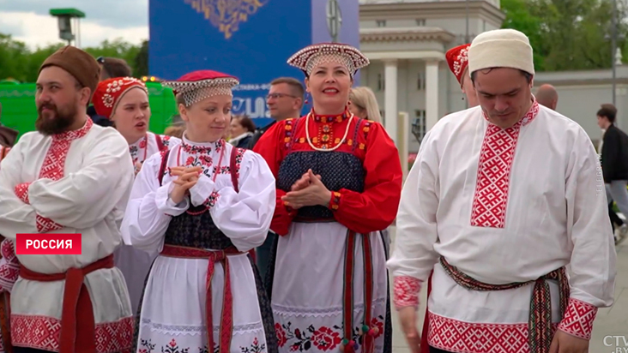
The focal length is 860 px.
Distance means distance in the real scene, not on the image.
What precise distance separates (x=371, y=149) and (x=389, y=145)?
98 millimetres

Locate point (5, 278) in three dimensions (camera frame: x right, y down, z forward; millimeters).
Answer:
(-1570, 522, 4376)

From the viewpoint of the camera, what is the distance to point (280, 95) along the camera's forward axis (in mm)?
5953

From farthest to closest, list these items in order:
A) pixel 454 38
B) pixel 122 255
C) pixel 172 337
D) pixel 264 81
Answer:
pixel 454 38 → pixel 264 81 → pixel 122 255 → pixel 172 337

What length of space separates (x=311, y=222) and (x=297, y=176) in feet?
0.83

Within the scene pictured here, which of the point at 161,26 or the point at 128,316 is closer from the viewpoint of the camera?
the point at 128,316

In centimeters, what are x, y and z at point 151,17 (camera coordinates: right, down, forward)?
(-203, -199, 1075)

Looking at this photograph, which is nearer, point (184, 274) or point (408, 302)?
point (408, 302)

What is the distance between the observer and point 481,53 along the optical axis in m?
2.93

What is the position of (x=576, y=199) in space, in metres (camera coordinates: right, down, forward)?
(0.88, 0.08, 2.88)

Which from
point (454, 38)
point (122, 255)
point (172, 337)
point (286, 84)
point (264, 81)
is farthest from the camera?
point (454, 38)

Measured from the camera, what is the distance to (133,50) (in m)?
39.2

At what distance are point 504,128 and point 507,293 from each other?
0.57m

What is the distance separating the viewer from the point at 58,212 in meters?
4.05

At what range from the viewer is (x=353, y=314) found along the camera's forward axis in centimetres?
445

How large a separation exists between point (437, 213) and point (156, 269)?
145 centimetres

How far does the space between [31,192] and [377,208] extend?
1.69 metres

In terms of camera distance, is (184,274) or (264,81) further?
(264,81)

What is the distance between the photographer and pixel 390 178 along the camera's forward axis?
4.44 meters

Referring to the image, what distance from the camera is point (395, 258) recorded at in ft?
10.5

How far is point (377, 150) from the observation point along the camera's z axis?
4.43 metres

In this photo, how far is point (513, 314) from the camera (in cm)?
294

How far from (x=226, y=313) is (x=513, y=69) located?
170cm
